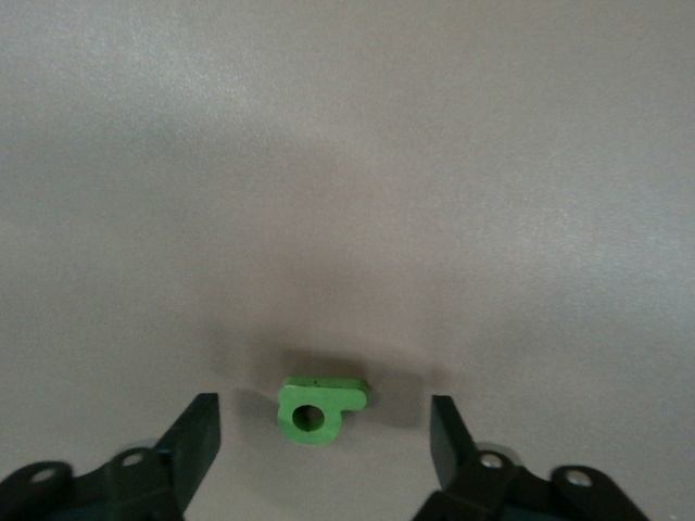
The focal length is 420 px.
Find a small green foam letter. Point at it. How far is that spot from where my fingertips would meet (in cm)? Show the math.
Where the fingertips would meet: at (324, 424), depth ≈ 16.4 cm
Small green foam letter: at (319, 404), depth ≈ 15.2 cm
Forward = object depth - fingertip depth = 15.2 - 16.4 = -1.2 cm
Right of the fingertips ≈ -0.1 cm
Down from the fingertips ≈ -1.2 cm
Straight-line distance = sqrt(forward^2 + right^2 + down^2) = sqrt((-1.2)^2 + (-0.1)^2 + (-1.2)^2) = 1.7 cm
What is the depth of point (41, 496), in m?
0.094
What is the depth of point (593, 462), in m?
0.159
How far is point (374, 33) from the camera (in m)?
0.140
